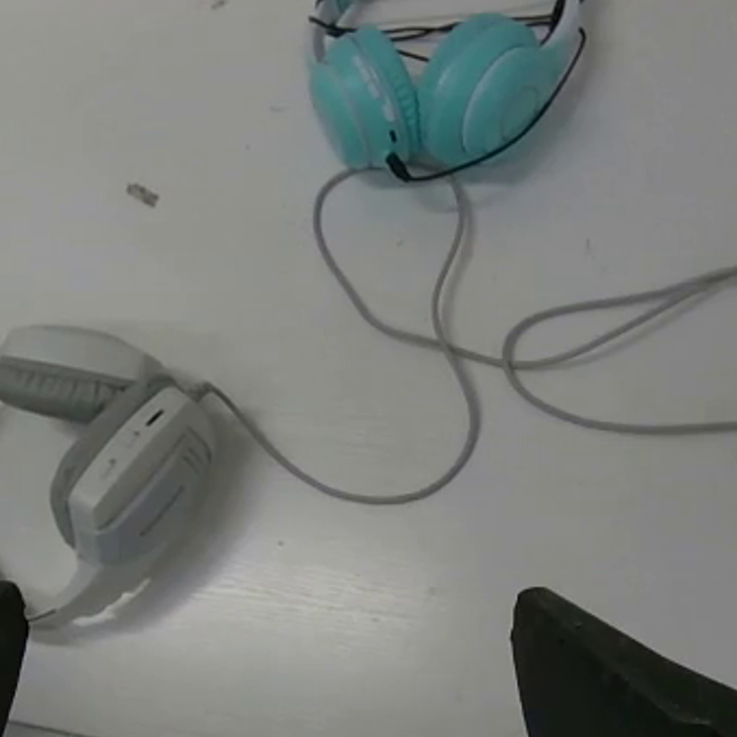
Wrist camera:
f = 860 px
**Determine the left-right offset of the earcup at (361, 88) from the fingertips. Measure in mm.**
right by 41 mm

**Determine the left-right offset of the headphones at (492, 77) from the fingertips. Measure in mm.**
right by 114 mm

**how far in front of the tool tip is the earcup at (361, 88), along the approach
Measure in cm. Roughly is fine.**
approx. 43 cm

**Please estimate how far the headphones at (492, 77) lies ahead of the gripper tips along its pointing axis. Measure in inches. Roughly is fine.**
approx. 16 in

